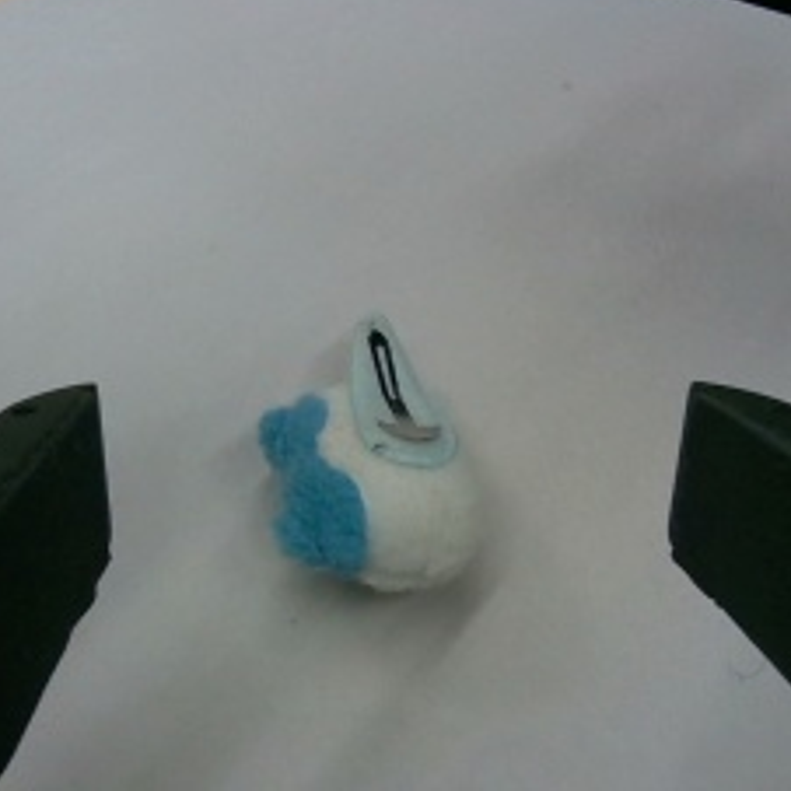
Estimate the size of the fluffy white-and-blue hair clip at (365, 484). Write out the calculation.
True size ≈ 6.2 cm
Edges: (310, 396), (429, 585)
Apparent size = √((429 - 310)² + (585 - 396)²) = 223 px
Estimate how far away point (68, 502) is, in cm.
7.8
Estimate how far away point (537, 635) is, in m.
0.202
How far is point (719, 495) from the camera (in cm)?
8.8
